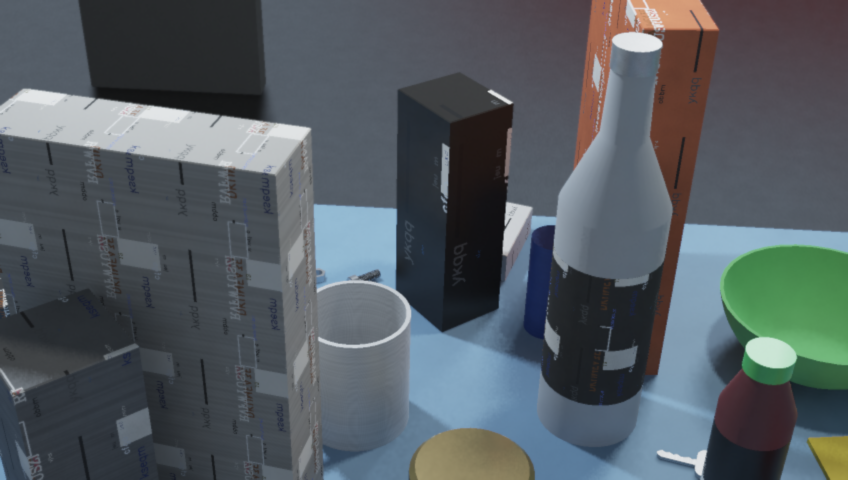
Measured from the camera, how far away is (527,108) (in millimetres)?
3291

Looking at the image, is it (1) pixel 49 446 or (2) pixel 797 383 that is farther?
(2) pixel 797 383

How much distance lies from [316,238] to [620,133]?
41.4cm

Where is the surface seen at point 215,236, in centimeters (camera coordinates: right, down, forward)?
(-11.5, -0.2, 60.6)

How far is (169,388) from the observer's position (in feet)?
2.224

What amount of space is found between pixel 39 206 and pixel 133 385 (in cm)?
11.6

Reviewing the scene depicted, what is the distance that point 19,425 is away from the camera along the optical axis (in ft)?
1.891

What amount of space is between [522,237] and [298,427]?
1.284 feet

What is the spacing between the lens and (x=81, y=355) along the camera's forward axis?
1.947 ft

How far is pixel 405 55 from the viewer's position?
360.1 centimetres

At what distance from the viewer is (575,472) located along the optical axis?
78.6 cm

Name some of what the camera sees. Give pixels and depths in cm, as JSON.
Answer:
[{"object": "mug", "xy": [364, 371], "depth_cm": 75.9}, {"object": "bottle", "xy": [607, 263], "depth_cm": 72.1}]

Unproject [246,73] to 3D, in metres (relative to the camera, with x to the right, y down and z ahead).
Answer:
(-0.529, -0.497, 3.286)

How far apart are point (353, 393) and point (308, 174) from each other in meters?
0.202

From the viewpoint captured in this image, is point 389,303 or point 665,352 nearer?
point 389,303

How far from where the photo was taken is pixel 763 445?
0.682 metres

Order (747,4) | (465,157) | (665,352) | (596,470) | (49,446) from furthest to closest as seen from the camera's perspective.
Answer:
(747,4)
(665,352)
(465,157)
(596,470)
(49,446)

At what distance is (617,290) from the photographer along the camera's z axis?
2.400ft
